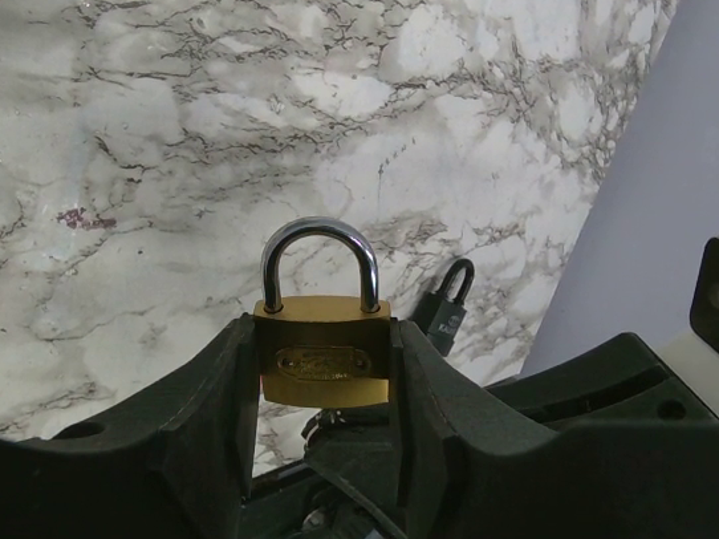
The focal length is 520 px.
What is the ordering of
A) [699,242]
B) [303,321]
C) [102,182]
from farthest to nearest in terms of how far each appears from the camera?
[699,242], [102,182], [303,321]

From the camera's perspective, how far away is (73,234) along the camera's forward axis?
0.230 metres

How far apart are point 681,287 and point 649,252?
52 millimetres

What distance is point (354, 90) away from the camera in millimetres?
307

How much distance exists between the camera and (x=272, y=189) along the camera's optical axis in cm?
29.6

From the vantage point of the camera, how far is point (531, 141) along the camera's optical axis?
474mm

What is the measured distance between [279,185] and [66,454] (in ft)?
0.869

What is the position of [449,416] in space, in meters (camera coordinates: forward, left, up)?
(0.080, -0.014, -0.022)

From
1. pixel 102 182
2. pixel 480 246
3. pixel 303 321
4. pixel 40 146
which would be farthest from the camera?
pixel 480 246

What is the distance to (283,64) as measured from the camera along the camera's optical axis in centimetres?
26.7

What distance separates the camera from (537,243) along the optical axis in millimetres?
578

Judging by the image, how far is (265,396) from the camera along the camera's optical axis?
5.50 inches

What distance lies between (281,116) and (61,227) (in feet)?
0.403

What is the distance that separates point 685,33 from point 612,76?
0.139 m

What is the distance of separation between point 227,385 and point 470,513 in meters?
0.057

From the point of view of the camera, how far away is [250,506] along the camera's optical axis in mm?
413

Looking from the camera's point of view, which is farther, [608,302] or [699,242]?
[608,302]

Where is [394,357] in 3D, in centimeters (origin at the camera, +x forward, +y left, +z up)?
(11.4, -0.8, -1.9)

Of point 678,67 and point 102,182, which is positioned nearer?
point 102,182

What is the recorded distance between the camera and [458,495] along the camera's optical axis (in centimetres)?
5.2

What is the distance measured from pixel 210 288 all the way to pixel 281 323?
17.4 cm

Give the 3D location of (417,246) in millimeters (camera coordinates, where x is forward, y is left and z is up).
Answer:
(420, -46, 19)

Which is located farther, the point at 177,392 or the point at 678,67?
the point at 678,67
